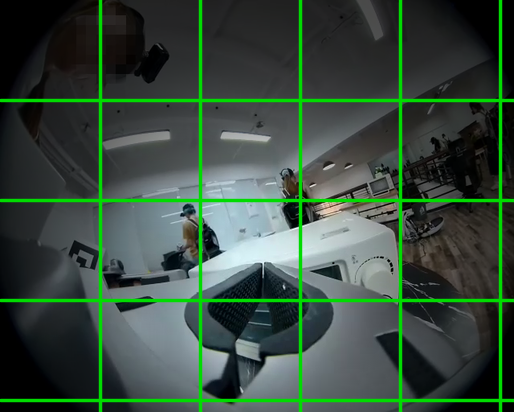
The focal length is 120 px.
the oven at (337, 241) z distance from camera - 0.14 m
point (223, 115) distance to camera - 2.40 m
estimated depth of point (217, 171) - 3.16 m
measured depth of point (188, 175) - 2.73 m
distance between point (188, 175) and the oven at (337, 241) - 3.33 m
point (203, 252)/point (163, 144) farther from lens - point (163, 144)
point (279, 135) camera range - 3.44 m
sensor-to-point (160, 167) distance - 2.42 m
